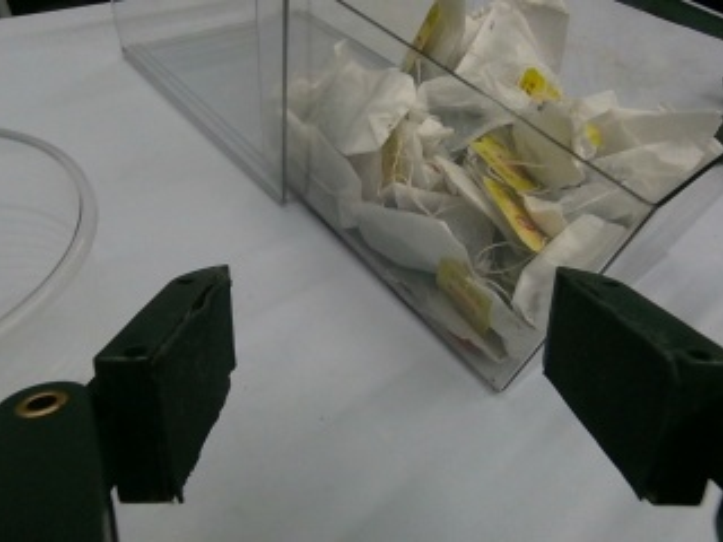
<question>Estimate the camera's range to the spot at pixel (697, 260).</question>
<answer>~25.5cm</answer>
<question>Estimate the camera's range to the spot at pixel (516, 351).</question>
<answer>~17.1cm</answer>
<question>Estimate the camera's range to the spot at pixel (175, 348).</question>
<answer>~7.2cm</answer>
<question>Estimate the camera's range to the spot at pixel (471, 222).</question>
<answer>~17.3cm</answer>
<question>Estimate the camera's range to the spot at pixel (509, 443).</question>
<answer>~17.4cm</answer>
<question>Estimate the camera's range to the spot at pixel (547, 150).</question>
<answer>~17.0cm</answer>
